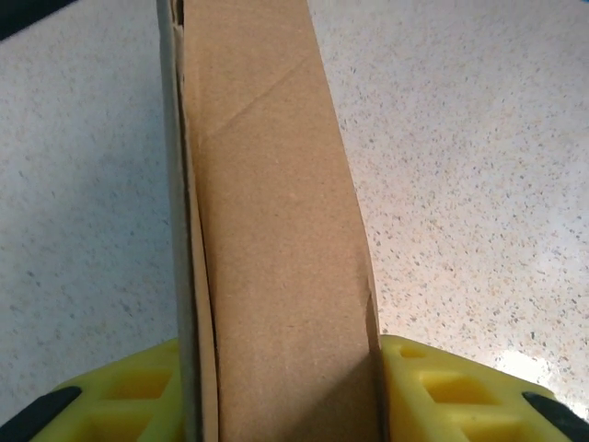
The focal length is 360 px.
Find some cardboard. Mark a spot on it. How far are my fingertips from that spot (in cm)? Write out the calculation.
Where the fingertips would meet: at (299, 352), depth ≈ 9.3 cm
Cardboard: at (264, 204), depth ≈ 8.5 cm
Ahead = object depth - fingertip depth = 8.5 - 9.3 = -0.8 cm
Right of the fingertips ≈ -0.8 cm
Down from the fingertips ≈ -3.8 cm
Straight-line distance = √(ahead² + right² + down²) = √((-0.8)² + (-0.8)² + (-3.8)²) = 4.0 cm
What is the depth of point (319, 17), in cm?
44.4
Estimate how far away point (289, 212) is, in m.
0.086
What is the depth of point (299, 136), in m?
0.097
